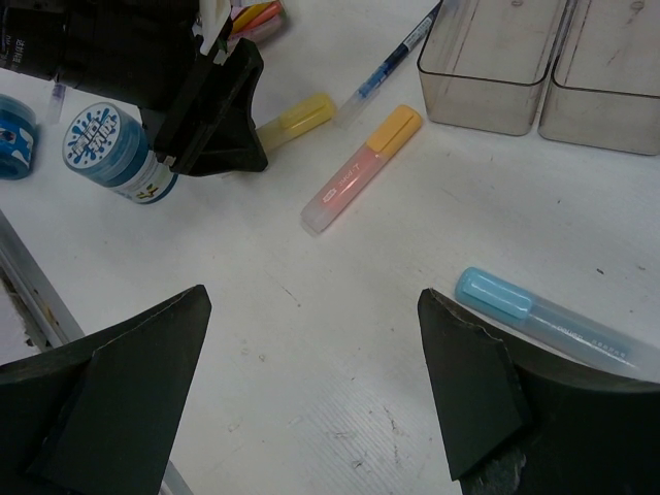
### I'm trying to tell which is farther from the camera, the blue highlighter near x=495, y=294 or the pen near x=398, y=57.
The pen.

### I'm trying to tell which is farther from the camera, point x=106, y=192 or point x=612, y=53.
Point x=106, y=192.

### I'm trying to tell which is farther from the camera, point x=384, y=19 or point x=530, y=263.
Point x=384, y=19.

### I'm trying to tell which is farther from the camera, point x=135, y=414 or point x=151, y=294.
Point x=151, y=294.

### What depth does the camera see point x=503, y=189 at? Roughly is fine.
Roughly 280 millimeters.

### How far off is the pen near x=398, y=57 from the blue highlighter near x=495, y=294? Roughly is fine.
Roughly 208 millimeters.

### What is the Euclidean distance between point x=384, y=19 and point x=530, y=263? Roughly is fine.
Roughly 245 millimeters.

